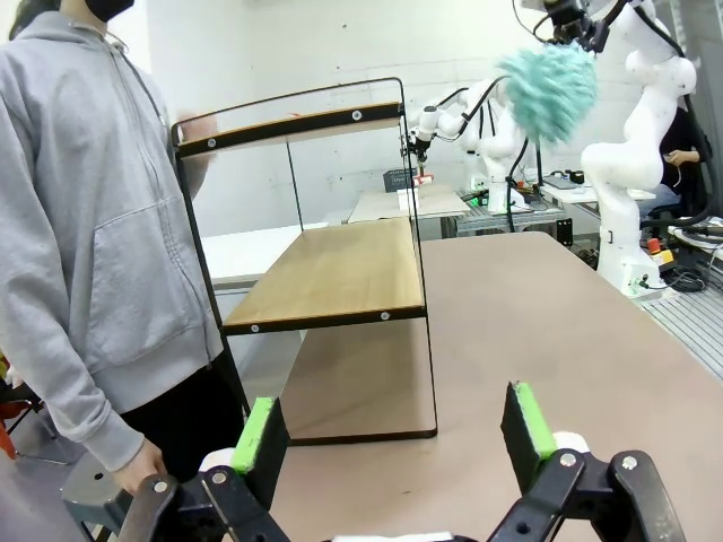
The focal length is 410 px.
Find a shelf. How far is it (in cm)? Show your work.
Position in the image: (340, 272)
Opposite edges: (256, 283), (418, 263)
Apparent span = √((418 − 256)² + (283 − 263)²) = 163 px
True span ≈ 19.5 cm
Depth = focal length × true span ÷ apparent span = 410 × 19.5 ÷ 163 = 49.0 cm
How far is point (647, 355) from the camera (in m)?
0.478
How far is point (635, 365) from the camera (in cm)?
46.5
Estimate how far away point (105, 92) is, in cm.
44.3
